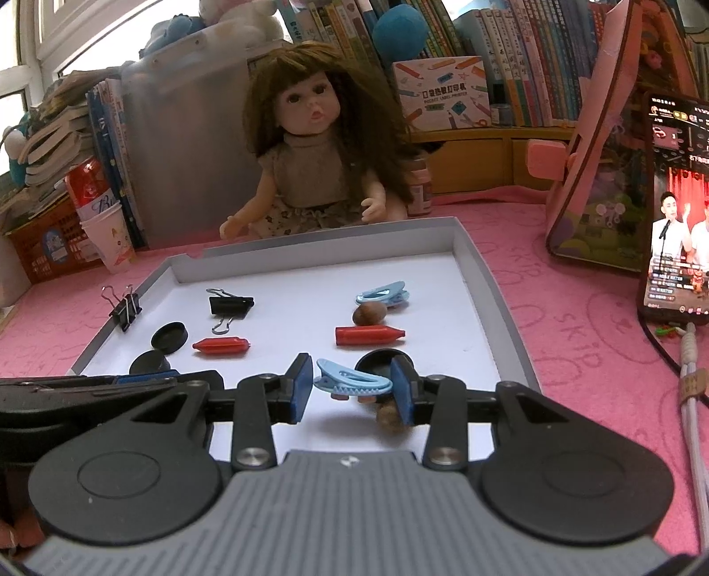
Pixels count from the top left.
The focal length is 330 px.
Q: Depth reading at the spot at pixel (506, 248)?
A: 28.9 cm
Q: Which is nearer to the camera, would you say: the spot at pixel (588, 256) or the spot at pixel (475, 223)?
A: the spot at pixel (588, 256)
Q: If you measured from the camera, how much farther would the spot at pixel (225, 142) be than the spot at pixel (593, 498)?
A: 36.8 cm
